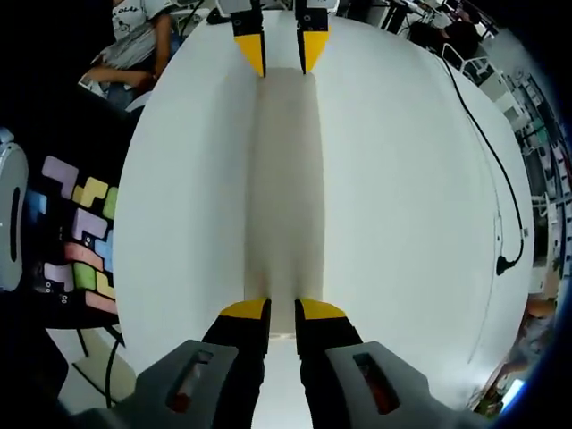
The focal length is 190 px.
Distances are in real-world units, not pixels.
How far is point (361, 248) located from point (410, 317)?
0.106 m

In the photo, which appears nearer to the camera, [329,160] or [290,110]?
[290,110]

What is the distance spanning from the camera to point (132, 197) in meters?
0.154

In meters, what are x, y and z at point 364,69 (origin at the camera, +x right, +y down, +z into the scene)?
(0.116, -0.208, 0.192)

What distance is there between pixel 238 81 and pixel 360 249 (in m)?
0.226

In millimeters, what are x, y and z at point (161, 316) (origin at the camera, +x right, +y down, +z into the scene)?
(-122, 102, 138)

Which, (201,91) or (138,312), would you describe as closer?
(138,312)

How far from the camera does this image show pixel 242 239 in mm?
153

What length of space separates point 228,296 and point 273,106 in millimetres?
163

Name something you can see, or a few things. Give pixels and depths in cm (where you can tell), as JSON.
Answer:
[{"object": "person", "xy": [134, 45]}, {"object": "cable", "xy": [492, 178]}, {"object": "case", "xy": [283, 170], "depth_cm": 13.1}]

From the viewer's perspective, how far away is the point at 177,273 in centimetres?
14.6

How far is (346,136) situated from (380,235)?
103mm

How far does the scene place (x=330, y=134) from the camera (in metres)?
0.171

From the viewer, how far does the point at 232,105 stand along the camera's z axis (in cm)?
17.3

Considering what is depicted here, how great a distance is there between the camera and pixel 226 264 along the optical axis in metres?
0.149

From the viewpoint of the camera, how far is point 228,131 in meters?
0.167

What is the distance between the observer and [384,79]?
19.1cm
